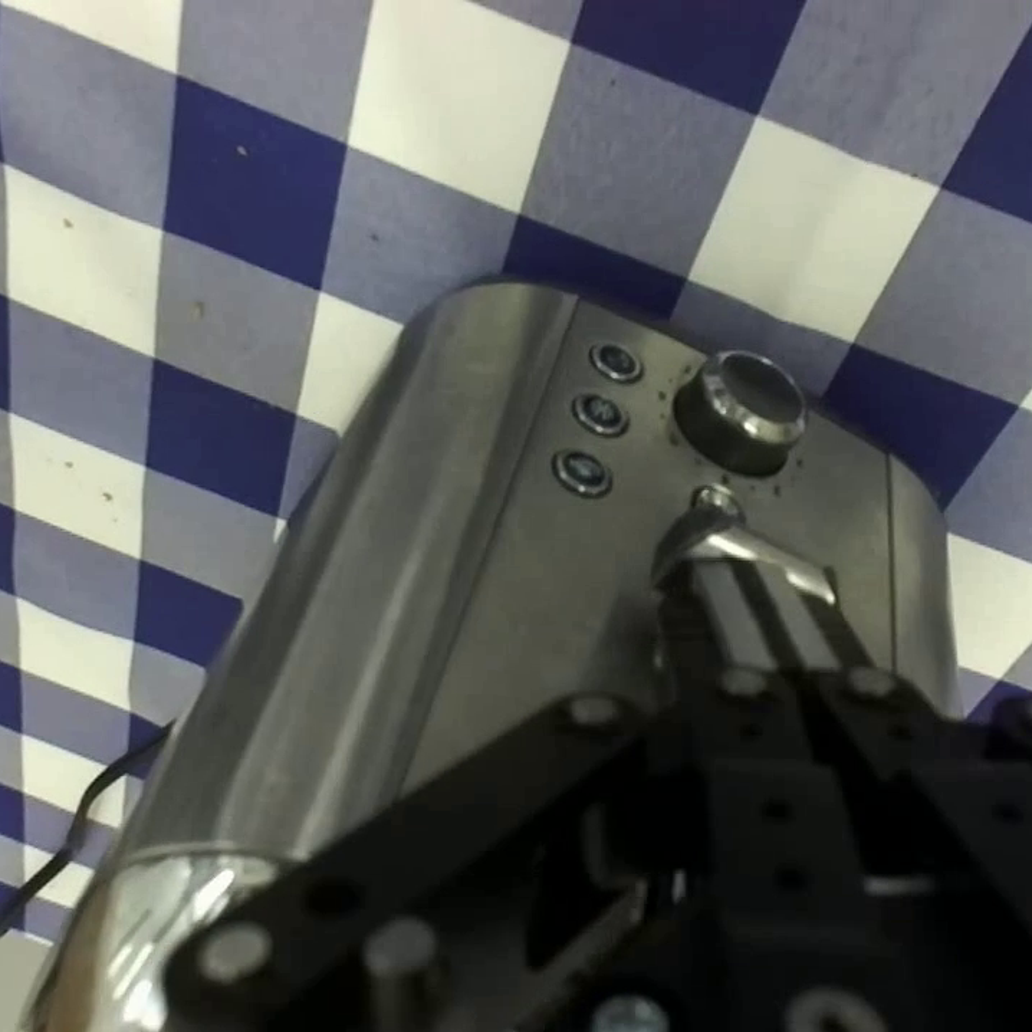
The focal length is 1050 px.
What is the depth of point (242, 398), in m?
0.305
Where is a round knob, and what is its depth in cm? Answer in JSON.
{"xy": [738, 407], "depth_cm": 20.9}
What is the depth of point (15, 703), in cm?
41.5
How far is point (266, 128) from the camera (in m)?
0.256
